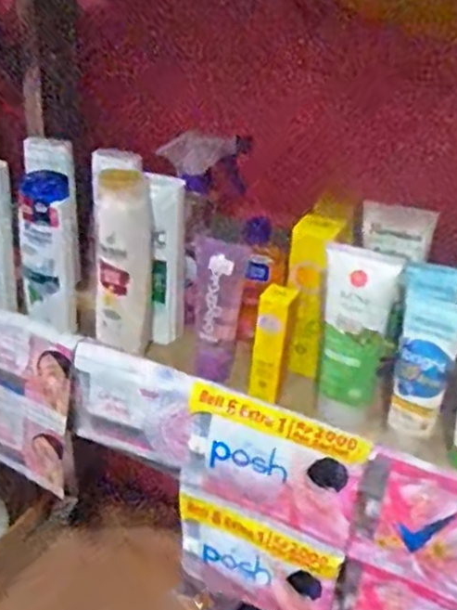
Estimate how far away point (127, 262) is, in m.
0.601
